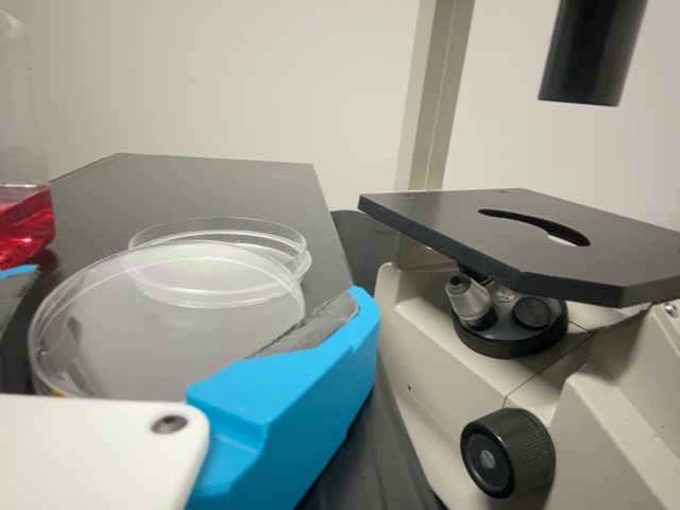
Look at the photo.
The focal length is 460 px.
distance between point (507,221) and the microscope located at (510,320): 66 mm
range delta the microscope located at (510,320) minus point (480,476): 47 mm
point (507,221) distance to camera: 311 mm
extra camera distance point (296,111) compared to point (75,242): 702 mm
real distance point (480,476) to point (296,111): 859 mm
